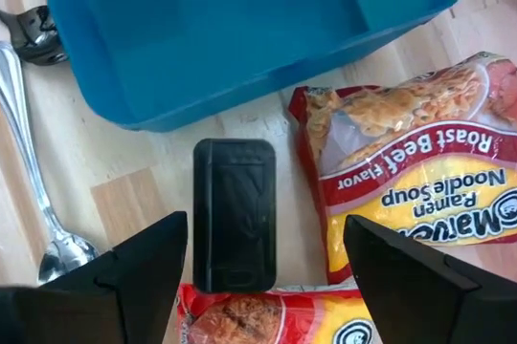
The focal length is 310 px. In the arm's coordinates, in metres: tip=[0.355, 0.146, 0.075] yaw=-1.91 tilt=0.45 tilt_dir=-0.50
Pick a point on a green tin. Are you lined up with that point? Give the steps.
Green tin: at (234, 214)
Where the gripper would land: (268, 226)
Gap right in the picture ≈ -0.012 m
Gap up in the picture ≈ 0.004 m
Picture right, in the arm's axes = (cos(yaw), sin(yaw)) = (cos(-1.91), sin(-1.91)) = (-0.333, -0.943)
Picture up, in the arm's axes = (-sin(yaw), cos(yaw)) = (0.943, -0.333)
Move = gap right · picture right + gap up · picture up = -0.012 · (-0.333, -0.943) + 0.004 · (0.943, -0.333) = (0.008, 0.010) m
New position = tip + move = (0.355, 0.146) + (0.008, 0.010) = (0.363, 0.156) m
Length of the move = √(0.008² + 0.010²) = 0.013 m
Lined up (within 0.02 m)? 0.013 < 0.02, so yes
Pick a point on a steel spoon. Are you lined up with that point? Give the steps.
Steel spoon: at (32, 171)
Where the gripper would land: (268, 226)
Gap right in the picture ≈ -0.127 m
Gap up in the picture ≈ 0.026 m
Picture right, in the arm's axes = (cos(yaw), sin(yaw)) = (cos(-1.91), sin(-1.91)) = (-0.333, -0.943)
Picture up, in the arm's axes = (-sin(yaw), cos(yaw)) = (0.943, -0.333)
Move = gap right · picture right + gap up · picture up = -0.127 · (-0.333, -0.943) + 0.026 · (0.943, -0.333) = (0.067, 0.111) m
New position = tip + move = (0.355, 0.146) + (0.067, 0.111) = (0.422, 0.257) m
Length of the move = √(0.067² + 0.111²) = 0.130 m
Lined up (within 0.02 m)? 0.130 ≥ 0.02, so no
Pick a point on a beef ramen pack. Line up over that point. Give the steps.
Beef ramen pack: at (430, 152)
Where the gripper would land: (268, 226)
Gap right in the picture ≈ 0.092 m
Gap up in the picture ≈ 0.034 m
Picture right, in the arm's axes = (cos(yaw), sin(yaw)) = (cos(-1.91), sin(-1.91)) = (-0.333, -0.943)
Picture up, in the arm's axes = (-sin(yaw), cos(yaw)) = (0.943, -0.333)
Move = gap right · picture right + gap up · picture up = 0.092 · (-0.333, -0.943) + 0.034 · (0.943, -0.333) = (0.001, -0.098) m
New position = tip + move = (0.355, 0.146) + (0.001, -0.098) = (0.356, 0.048) m
Length of the move = √(0.001² + (-0.098)²) = 0.098 m
Lined up before the move (within 0.02 m)? 0.098 ≥ 0.02, so no
